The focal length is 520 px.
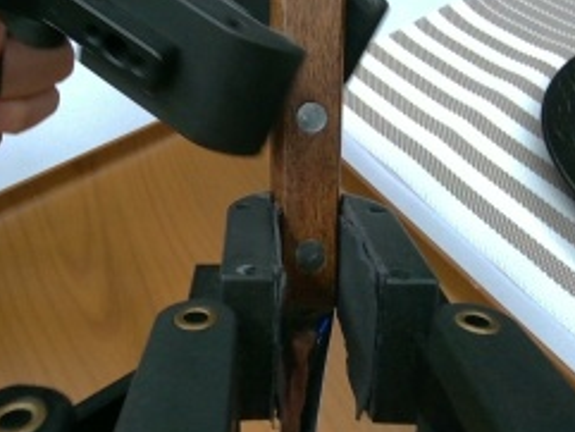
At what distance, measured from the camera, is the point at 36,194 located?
0.947 feet

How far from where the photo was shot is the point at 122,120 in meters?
0.336

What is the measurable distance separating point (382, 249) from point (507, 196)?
21.7cm

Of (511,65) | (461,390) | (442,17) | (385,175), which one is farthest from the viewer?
(442,17)

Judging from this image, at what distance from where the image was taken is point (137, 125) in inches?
13.03

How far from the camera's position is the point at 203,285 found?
8.4 cm

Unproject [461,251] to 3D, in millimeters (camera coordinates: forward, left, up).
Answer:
(253, -82, -17)

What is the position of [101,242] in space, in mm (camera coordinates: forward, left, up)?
(267, 98, -14)

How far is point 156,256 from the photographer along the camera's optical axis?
0.848 feet

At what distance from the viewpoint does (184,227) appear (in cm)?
26.9

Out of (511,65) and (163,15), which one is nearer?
(163,15)

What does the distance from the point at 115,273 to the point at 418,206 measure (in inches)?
6.19

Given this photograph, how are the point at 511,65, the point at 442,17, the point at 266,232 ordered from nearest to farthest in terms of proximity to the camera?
1. the point at 266,232
2. the point at 511,65
3. the point at 442,17

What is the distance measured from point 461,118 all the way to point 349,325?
25.5cm

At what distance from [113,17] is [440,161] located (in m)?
0.230

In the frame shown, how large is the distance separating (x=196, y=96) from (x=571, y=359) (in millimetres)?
196

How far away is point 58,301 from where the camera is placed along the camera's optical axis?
24.5 centimetres

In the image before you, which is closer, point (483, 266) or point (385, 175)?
point (483, 266)

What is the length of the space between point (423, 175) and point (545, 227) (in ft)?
0.209

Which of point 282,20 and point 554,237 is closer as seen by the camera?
point 282,20

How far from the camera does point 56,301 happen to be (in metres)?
0.245

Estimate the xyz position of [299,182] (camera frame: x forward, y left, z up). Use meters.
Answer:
(0.088, -0.002, 0.006)

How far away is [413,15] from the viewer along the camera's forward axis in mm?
388
